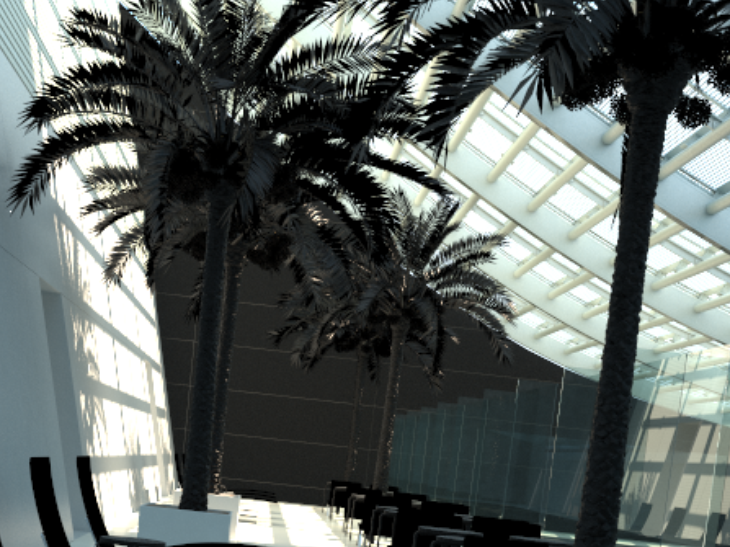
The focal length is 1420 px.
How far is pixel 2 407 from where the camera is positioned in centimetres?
1405

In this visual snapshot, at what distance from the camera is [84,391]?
826 inches

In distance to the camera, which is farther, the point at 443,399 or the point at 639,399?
the point at 443,399

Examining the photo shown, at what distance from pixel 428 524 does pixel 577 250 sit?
521 inches

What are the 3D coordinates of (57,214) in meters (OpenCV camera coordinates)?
(-4.36, -0.80, 20.93)

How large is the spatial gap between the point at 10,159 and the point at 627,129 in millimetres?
7722

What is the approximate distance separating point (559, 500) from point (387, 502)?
22.2 ft

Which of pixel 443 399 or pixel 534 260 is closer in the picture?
pixel 534 260

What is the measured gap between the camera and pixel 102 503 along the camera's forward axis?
834 inches

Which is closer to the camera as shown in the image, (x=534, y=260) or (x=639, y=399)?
(x=639, y=399)

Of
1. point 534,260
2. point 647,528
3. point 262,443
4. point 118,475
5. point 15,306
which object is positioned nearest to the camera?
point 647,528

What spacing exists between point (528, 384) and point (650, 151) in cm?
813

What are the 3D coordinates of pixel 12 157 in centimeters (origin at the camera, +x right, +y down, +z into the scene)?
(-410, -130, 1730)

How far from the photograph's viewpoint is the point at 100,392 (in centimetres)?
2316

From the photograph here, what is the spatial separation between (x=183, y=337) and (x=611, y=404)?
3094 centimetres

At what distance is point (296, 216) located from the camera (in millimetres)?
18983

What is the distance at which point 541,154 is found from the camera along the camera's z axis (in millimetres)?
25985

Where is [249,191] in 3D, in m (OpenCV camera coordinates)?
(-1.15, -0.77, 14.66)

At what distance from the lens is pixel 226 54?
52.0ft

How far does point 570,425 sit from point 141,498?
14.1m

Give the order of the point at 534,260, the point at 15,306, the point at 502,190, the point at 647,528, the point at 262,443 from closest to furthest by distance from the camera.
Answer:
the point at 647,528, the point at 15,306, the point at 502,190, the point at 534,260, the point at 262,443

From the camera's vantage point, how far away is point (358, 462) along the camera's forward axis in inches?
1601

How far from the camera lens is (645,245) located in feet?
35.4
